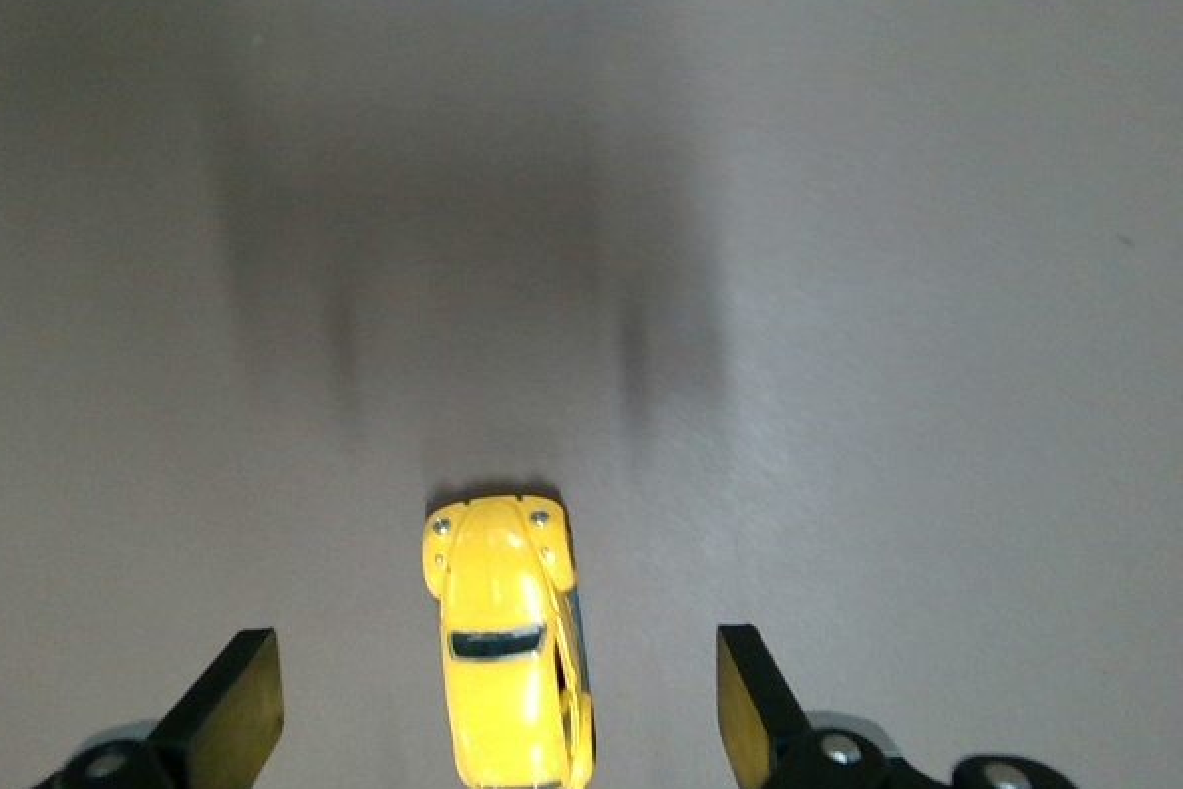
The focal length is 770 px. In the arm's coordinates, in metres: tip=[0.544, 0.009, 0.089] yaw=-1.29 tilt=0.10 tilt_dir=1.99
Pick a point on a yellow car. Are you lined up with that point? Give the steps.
Yellow car: pixel (496, 549)
Where the gripper would land: (534, 536)
Gap right in the picture ≈ -0.011 m
Gap up in the picture ≈ -0.002 m
Picture right, in the arm's axes = (cos(yaw), sin(yaw)) = (cos(-1.29), sin(-1.29)) = (0.277, -0.961)
Picture up, in the arm's axes = (-sin(yaw), cos(yaw)) = (0.961, 0.277)
Move = gap right × picture right + gap up × picture up = -0.011 × (0.277, -0.961) + (-0.002) × (0.961, 0.277) = (-0.005, 0.010) m
Target = tip + move = (0.544, 0.009) + (-0.005, 0.010) = (0.539, 0.019) m
Distance to move = √((-0.005)² + 0.010²) = 0.011 m
Lined up (within 0.02 m)? 0.011 < 0.02, so yes
